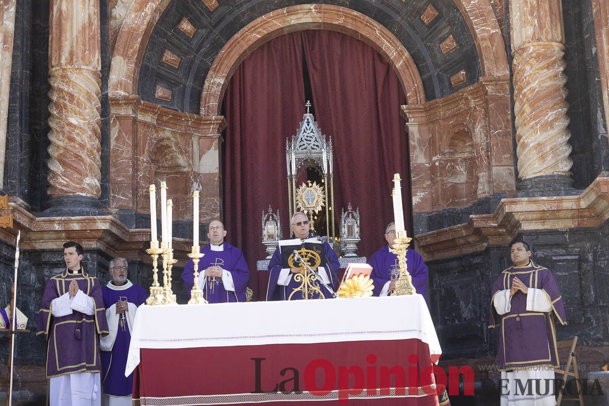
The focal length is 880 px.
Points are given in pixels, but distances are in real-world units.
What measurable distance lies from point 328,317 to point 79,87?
5454mm

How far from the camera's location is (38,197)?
10375mm

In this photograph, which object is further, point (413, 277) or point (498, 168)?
point (498, 168)

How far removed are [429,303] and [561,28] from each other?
361 cm

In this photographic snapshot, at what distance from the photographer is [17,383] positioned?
9.39 meters

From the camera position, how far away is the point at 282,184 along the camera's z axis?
39.8 feet

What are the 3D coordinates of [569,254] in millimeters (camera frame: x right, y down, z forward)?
(2791, 538, 9234)

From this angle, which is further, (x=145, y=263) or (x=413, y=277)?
(x=145, y=263)

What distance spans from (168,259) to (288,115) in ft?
20.0

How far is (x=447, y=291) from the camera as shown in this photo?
10.9 m

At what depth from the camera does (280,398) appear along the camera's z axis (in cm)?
616

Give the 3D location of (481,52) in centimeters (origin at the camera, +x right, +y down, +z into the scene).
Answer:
(221, -188, 1089)

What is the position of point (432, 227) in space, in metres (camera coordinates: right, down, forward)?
(1.65, 0.32, 11.34)

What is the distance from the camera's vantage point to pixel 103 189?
418 inches

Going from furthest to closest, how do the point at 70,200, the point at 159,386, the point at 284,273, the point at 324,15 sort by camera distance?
the point at 324,15
the point at 70,200
the point at 284,273
the point at 159,386

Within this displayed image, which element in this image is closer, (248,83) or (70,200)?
(70,200)

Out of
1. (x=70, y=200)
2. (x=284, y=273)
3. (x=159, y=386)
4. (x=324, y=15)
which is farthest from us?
(x=324, y=15)

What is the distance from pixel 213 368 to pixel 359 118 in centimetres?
663

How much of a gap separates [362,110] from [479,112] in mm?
1876

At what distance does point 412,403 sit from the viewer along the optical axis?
6070 millimetres

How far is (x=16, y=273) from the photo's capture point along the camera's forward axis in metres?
7.77

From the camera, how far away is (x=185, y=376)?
623cm

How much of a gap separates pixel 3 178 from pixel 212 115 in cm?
321
